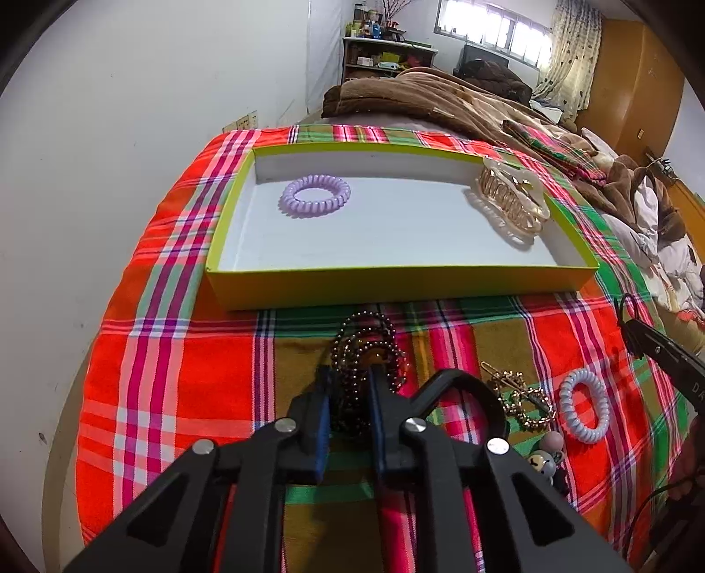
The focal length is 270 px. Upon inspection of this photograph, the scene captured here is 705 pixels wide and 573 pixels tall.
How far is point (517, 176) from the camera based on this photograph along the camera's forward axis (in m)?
0.209

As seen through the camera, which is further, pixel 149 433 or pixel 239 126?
pixel 239 126

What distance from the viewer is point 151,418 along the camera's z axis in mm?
102

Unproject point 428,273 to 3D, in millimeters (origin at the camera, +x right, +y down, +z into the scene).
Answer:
(40, -15, 132)

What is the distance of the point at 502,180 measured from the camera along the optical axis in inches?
7.72

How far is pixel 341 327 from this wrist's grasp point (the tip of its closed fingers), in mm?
25

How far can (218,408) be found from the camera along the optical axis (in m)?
0.112

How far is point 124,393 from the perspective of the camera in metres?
0.105

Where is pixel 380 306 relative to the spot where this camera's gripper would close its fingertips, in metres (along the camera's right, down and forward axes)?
(0.018, -0.032, 0.022)

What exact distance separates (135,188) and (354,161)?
2.441 feet

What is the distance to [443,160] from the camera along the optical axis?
22.8 centimetres

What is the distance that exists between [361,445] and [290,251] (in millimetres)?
124

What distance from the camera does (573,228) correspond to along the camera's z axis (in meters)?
0.176

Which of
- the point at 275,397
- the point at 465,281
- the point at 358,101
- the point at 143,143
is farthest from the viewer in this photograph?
the point at 143,143

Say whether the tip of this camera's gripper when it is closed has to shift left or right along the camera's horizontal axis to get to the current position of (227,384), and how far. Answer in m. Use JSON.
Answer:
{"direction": "left", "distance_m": 0.059}

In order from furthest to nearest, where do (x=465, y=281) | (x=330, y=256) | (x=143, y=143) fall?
1. (x=143, y=143)
2. (x=330, y=256)
3. (x=465, y=281)

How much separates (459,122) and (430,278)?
1.413ft

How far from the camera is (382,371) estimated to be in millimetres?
109

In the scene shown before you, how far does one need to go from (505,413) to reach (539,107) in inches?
106.98

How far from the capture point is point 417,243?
0.183m

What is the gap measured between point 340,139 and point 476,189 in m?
0.163

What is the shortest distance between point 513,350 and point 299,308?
0.129 meters

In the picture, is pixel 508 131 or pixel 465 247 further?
pixel 508 131

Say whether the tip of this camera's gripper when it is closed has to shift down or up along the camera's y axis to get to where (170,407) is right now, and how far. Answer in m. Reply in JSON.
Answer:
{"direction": "down", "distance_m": 0.018}

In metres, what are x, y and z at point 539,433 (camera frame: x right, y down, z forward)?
(0.109, 0.075, 0.113)

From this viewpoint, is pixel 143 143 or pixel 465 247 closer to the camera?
pixel 465 247

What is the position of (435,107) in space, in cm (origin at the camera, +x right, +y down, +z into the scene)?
(16.4, -36.5, 39.3)
